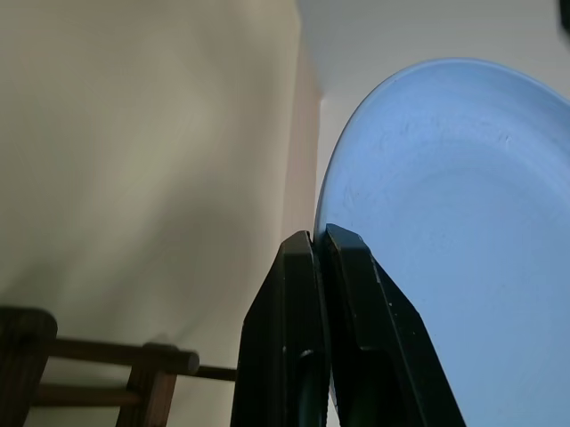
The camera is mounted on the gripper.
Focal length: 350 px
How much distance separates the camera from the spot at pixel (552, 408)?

126 mm

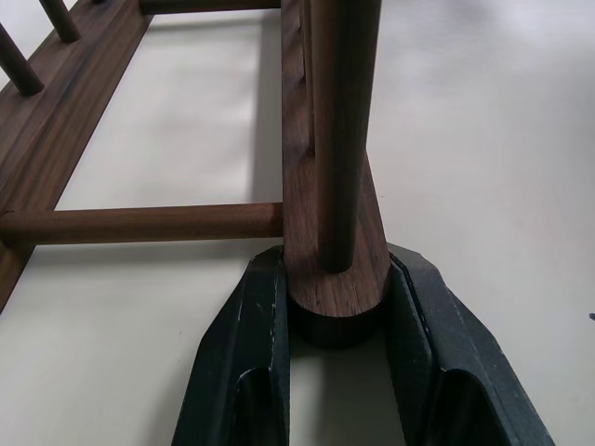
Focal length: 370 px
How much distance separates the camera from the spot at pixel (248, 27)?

199 mm

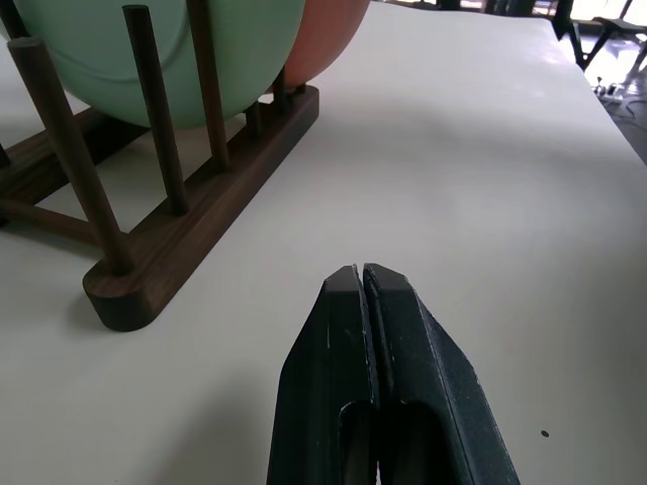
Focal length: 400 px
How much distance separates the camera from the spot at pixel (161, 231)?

168 mm

